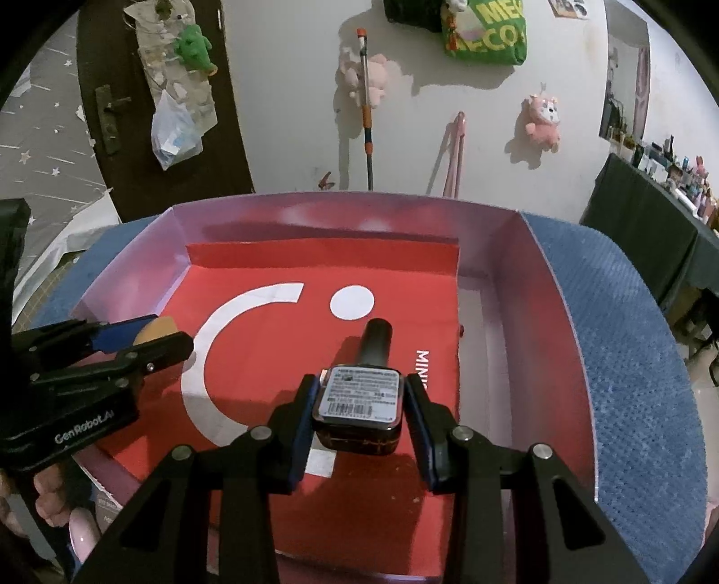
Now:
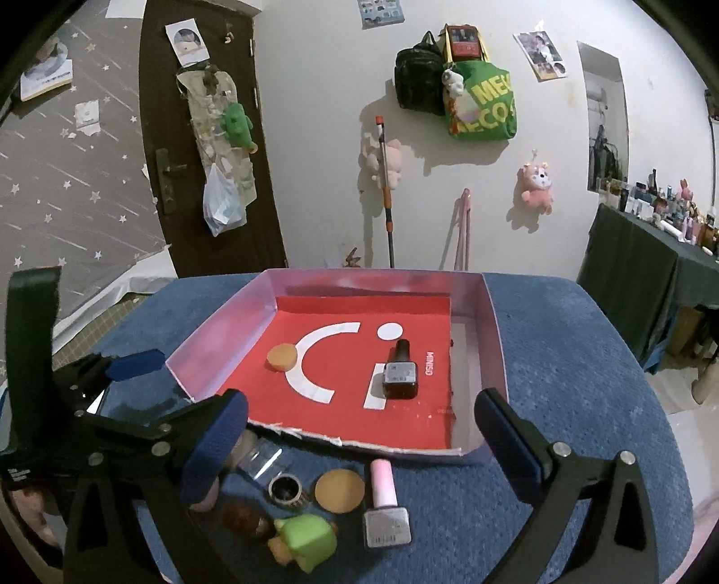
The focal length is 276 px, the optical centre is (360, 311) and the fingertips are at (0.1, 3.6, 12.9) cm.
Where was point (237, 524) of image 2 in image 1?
out of view
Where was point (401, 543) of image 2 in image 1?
out of view
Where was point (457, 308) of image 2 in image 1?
[467, 264]
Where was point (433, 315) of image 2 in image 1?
[429, 274]
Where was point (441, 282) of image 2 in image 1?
[444, 218]
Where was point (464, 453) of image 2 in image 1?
out of view
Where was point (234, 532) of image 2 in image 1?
out of view
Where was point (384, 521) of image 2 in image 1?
out of view
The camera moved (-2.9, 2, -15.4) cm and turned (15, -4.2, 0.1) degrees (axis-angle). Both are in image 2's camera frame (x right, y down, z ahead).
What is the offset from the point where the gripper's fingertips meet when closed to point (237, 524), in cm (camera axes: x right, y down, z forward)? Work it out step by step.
In image 1: out of view, so can't triangulate
Estimated depth ≈ 14.0 cm
Right of the camera ≈ -8.9 cm
Down from the camera ≈ 15.3 cm
Offset = (right, down, depth) - fingertips = (-8.9, 15.3, 14.0) - (0.1, 3.6, 12.9) = (-9.0, 11.7, 1.1) cm
If I closed now, would that point be between the fingertips? no
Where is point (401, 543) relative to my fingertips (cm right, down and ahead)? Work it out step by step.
In image 1: out of view, so can't triangulate
Estimated depth ≈ 13.2 cm
Right of the camera ≈ 2.7 cm
Down from the camera ≈ 15.2 cm
Offset = (right, down, depth) - fingertips = (2.7, 15.2, 13.2) - (0.1, 3.6, 12.9) = (2.6, 11.6, 0.3) cm
If I closed now, would that point be between the fingertips? no
